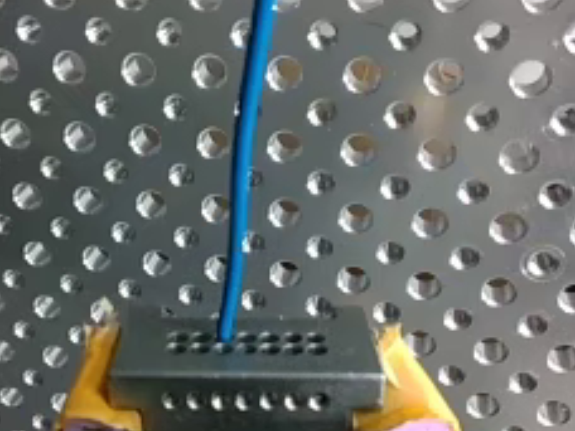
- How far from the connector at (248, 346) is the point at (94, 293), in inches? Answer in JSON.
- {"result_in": 5.1}
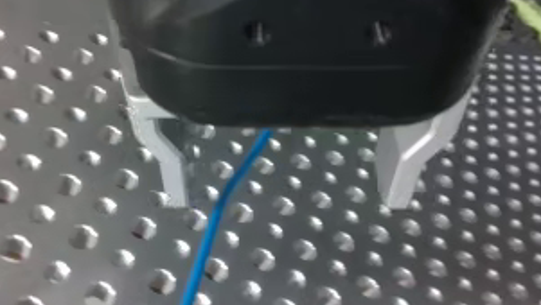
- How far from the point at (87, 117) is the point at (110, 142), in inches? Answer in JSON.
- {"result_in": 0.5}
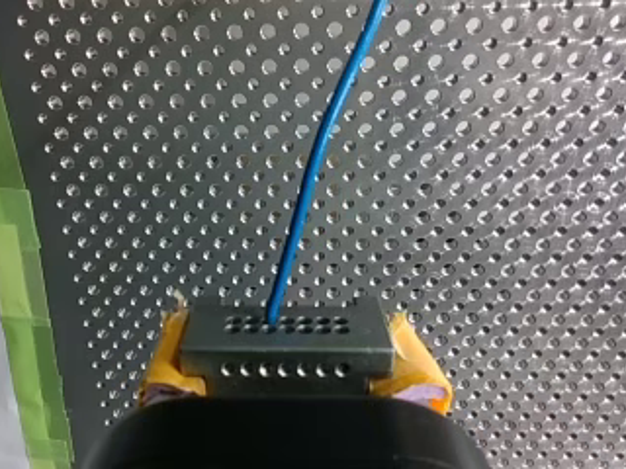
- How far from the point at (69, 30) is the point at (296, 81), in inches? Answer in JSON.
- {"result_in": 5.6}
